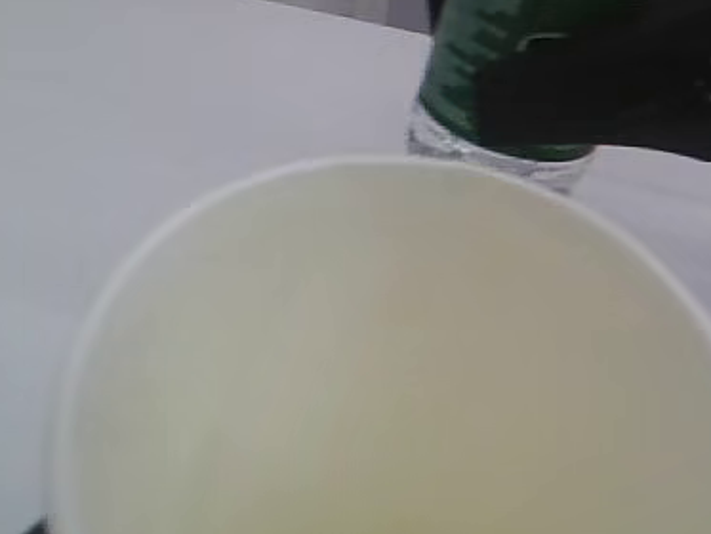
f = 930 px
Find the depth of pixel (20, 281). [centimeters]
About 34.9 centimeters from the camera.
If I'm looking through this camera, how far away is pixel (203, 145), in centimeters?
Somewhere near 45.0 centimeters.
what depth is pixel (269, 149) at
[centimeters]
Estimated at 45.6 centimeters.
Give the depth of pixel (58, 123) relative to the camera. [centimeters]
That's 45.2 centimeters.
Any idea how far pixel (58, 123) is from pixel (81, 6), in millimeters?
Around 153 millimeters, point to point.
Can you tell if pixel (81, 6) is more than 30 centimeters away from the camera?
Yes.
